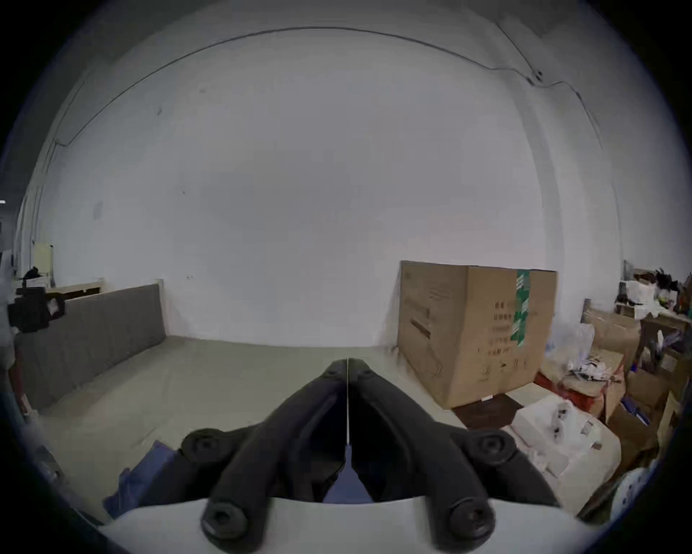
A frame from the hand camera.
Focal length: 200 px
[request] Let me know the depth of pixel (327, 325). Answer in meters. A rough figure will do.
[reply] Around 1.13 meters.
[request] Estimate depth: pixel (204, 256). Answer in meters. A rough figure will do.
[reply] Around 1.03 meters.
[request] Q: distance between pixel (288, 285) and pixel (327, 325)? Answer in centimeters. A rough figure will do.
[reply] Around 31 centimeters.
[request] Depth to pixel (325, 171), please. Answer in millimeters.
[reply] Around 1049 millimeters.
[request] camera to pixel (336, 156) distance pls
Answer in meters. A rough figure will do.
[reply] Around 1.04 meters.
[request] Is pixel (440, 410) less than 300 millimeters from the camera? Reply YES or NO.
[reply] NO.
